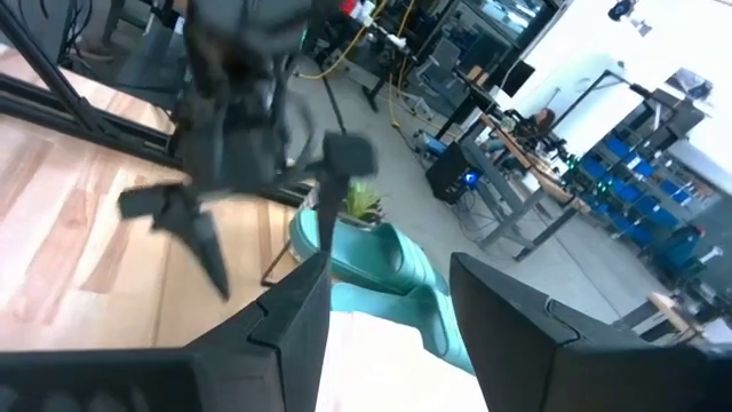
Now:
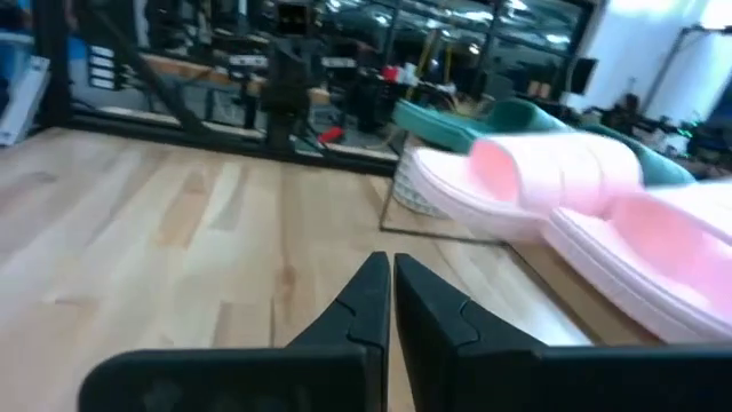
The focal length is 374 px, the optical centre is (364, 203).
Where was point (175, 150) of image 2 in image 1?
[59, 141]
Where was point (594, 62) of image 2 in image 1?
[530, 70]
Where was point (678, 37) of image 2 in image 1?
[600, 76]
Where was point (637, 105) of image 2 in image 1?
[550, 121]
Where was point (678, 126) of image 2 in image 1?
[569, 153]
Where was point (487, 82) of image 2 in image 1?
[438, 44]
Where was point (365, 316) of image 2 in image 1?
on the gripper
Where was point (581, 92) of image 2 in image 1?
[511, 94]
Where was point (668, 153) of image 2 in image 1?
[552, 176]
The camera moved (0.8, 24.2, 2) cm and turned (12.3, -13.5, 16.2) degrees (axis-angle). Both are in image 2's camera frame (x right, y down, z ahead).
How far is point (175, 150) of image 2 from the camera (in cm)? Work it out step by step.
Same point in image 1: (59, 141)
Lens distortion: small
Corrected for the turn = (59, 141) rotated by (-12.3, 13.5, -16.2) degrees = (187, 289)
Parallax in y = 289 - 150 = 139 px
Pixels from centre = 289 - 203 = 86 px
Depth = (focal length * move down - pixels from centre * move ahead) / parallax = (374 * 24.2 - 86 * 2) / 139 = (9050.8 - 172) / 139 = 8878.8 / 139 = 63.9 cm
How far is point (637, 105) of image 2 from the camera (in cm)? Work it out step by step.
Same point in image 1: (550, 121)
Lens distortion: small
Corrected for the turn = (550, 121) rotated by (-12.3, 13.5, -16.2) degrees = (640, 129)
Parallax in y = 129 - 105 = 24 px
Pixels from centre = 129 - 203 = -74 px
Depth = (focal length * move down - pixels from centre * move ahead) / parallax = (374 * 24.2 - (-74) * 2) / 24 = (9050.8 - (-148)) / 24 = 9198.8 / 24 = 383.3 cm
